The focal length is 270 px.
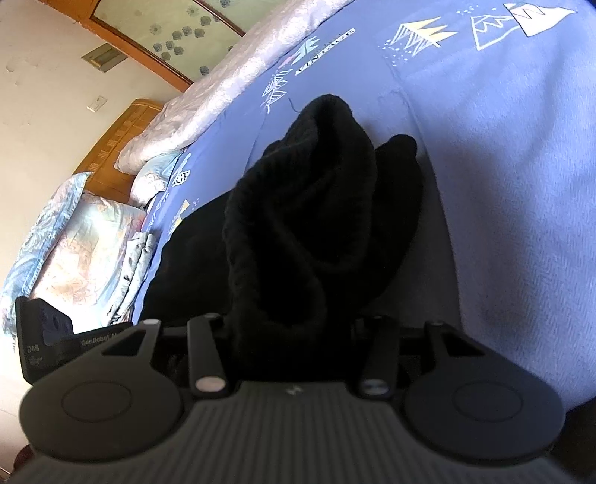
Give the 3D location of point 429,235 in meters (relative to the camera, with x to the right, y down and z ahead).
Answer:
(0.092, -0.006, 0.174)

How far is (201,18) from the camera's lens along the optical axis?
1.735 meters

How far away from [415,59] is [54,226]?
3.726 ft

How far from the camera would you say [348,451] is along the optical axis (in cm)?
3.9

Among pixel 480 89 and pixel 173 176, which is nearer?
pixel 480 89

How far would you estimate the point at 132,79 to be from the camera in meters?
1.772

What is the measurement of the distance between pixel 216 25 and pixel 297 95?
219.8cm

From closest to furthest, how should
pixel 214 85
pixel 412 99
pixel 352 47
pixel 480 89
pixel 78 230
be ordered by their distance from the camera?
pixel 480 89
pixel 412 99
pixel 352 47
pixel 78 230
pixel 214 85

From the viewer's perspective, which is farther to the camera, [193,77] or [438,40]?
[193,77]

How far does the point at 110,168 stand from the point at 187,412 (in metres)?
1.723

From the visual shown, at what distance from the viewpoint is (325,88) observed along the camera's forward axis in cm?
40.2

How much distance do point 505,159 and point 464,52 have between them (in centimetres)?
16.7

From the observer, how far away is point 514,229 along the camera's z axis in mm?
128

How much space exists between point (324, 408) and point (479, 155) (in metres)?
0.199

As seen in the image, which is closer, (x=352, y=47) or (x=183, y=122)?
(x=352, y=47)

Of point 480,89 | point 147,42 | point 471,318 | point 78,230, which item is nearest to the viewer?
point 471,318

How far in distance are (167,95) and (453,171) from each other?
8.150 feet

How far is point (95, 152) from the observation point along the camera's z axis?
1343 mm

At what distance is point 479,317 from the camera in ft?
0.415

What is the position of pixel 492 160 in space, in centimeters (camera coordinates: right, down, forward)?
(14.0, -5.9, 15.5)

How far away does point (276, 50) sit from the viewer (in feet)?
2.415

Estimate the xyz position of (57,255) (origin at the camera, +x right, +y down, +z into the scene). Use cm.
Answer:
(-84.2, 3.5, 75.4)

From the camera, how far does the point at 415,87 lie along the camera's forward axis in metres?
0.248
